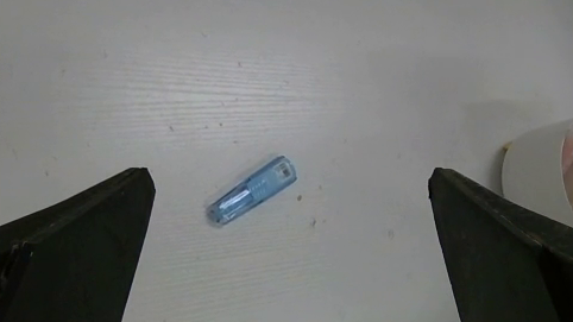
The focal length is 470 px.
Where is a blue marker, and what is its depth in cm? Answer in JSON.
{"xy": [251, 190], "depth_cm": 39.6}
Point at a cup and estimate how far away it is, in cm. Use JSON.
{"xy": [552, 175], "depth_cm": 48.2}
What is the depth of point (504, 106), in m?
0.601
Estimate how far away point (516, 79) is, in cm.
62.4
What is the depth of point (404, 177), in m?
0.495
